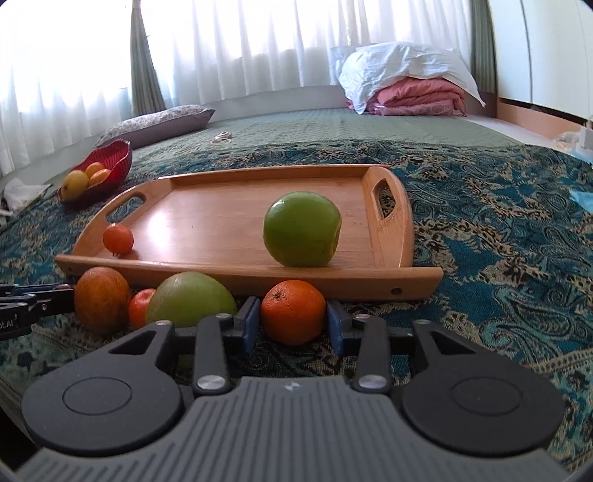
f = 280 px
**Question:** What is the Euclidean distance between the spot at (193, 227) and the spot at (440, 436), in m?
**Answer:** Approx. 0.298 m

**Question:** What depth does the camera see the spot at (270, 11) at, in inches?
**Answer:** Approx. 49.7 in

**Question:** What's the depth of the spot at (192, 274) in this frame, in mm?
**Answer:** Approx. 156 mm

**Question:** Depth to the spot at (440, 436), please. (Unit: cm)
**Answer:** Approx. 3.6 cm

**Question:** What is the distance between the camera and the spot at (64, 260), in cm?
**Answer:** Approx. 22.6 cm

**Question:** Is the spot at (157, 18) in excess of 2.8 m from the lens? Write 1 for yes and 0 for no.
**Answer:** 0

